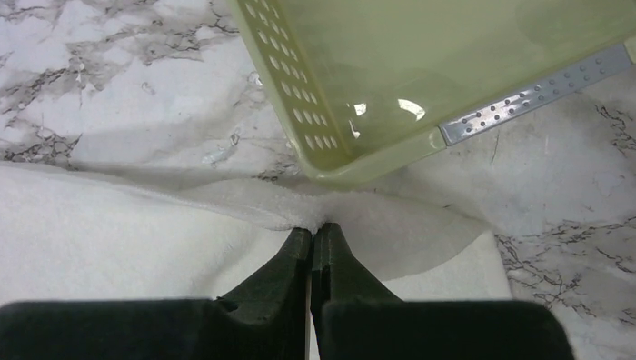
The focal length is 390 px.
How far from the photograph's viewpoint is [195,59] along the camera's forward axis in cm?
28.8

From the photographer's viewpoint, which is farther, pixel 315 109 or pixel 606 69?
pixel 315 109

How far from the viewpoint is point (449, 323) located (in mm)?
32

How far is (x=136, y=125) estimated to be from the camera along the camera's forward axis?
0.305m

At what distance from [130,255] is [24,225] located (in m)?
0.102

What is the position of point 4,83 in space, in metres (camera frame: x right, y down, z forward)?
(-0.256, -0.079, 0.331)

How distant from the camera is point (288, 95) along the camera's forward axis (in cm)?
20.0

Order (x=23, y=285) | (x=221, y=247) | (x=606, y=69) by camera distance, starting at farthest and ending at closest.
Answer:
(x=23, y=285) > (x=221, y=247) > (x=606, y=69)

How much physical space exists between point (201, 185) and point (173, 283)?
8.0 centimetres

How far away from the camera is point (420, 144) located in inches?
6.84

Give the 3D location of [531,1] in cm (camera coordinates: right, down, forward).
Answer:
(12.9, -10.7, 22.9)

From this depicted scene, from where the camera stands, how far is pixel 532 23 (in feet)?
0.755

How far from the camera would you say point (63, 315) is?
3.4 cm

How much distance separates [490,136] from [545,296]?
0.357 feet

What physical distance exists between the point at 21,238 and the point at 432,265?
33.4cm

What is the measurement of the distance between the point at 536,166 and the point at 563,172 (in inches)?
0.64

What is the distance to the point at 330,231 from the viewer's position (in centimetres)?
12.9

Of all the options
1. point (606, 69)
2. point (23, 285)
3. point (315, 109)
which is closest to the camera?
point (606, 69)

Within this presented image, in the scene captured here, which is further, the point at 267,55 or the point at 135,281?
the point at 135,281

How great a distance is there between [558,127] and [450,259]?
0.350 ft

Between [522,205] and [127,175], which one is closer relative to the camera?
[522,205]

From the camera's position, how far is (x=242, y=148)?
0.937 ft

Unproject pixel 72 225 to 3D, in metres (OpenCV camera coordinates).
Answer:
(-0.198, 0.037, 0.325)
